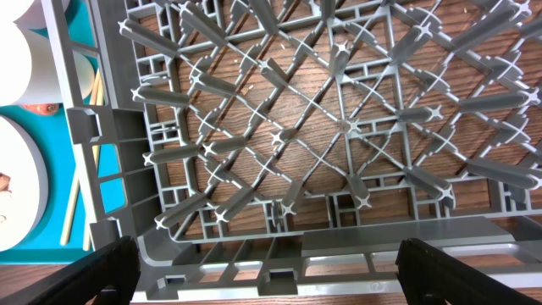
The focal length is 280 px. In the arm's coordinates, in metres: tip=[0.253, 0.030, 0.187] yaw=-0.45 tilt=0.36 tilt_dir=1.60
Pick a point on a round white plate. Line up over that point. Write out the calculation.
Round white plate: pixel (23, 203)
Spot straight below the gripper: (301, 165)
Error right in the picture: about -0.359 m
Error up in the picture: about -0.064 m
Picture right, in the arm's axes = (cos(yaw), sin(yaw)) = (cos(-0.45), sin(-0.45)) = (0.900, -0.435)
Picture up, in the arm's axes = (-sin(yaw), cos(yaw)) = (0.435, 0.900)
Move = error right * picture right + error up * picture up = -0.359 * (0.900, -0.435) + (-0.064) * (0.435, 0.900) = (-0.351, 0.099) m
Goal = tip + move = (0.253, 0.030) + (-0.351, 0.099) = (-0.098, 0.129) m
Length of the move = sqrt((-0.351)^2 + 0.099^2) = 0.365 m
Lined up before the move (within 0.02 m)? 0.365 >= 0.02, so no
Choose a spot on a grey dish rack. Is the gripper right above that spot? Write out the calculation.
Grey dish rack: pixel (268, 262)
Spot straight below the gripper: (301, 165)
Error right in the picture: about -0.025 m
Error up in the picture: about -0.077 m
Picture right, in the arm's axes = (cos(yaw), sin(yaw)) = (cos(-0.45), sin(-0.45)) = (0.900, -0.435)
Picture up, in the arm's axes = (-sin(yaw), cos(yaw)) = (0.435, 0.900)
Move = error right * picture right + error up * picture up = -0.025 * (0.900, -0.435) + (-0.077) * (0.435, 0.900) = (-0.056, -0.058) m
Goal = tip + move = (0.253, 0.030) + (-0.056, -0.058) = (0.197, -0.028) m
Length of the move = sqrt((-0.056)^2 + (-0.058)^2) = 0.081 m
Lined up (within 0.02 m)? 0.081 >= 0.02, so no
